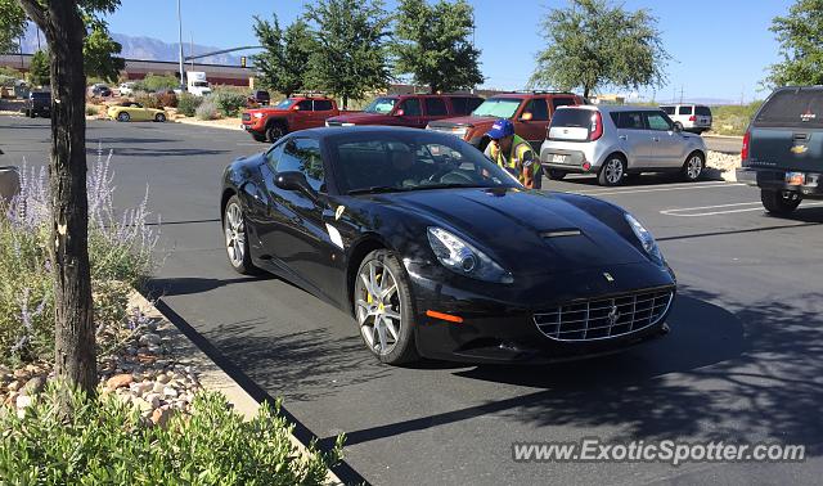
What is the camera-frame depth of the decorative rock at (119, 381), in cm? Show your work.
Opposite edges: (105, 384), (133, 378)
Physical span across the view ~ 14.8 cm
Apparent span = sqrt((133 - 105)**2 + (384 - 378)**2) = 29 px
Focal length ~ 720 px
Distance = focal length * physical span / apparent span = 720 * 14.8 / 29 = 367.4 cm
